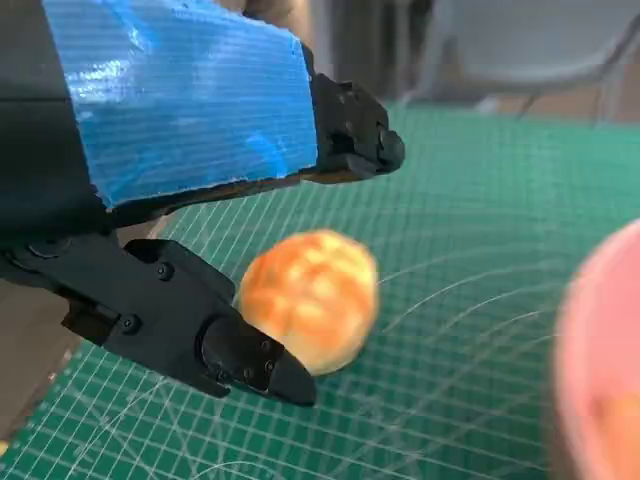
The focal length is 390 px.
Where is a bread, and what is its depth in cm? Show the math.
Location: (307, 290)
Edge pixels: (267, 252), (367, 334)
Size in pixels = sqrt((367 - 267)^2 + (334 - 252)^2) = 129 px
Real size ≈ 6.4 cm
Distance = focal length * real size / size in pixels = 390 * 6.4 / 129 = 19.3 cm
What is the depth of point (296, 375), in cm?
11.0
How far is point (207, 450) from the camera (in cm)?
18.8
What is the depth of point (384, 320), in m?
0.226
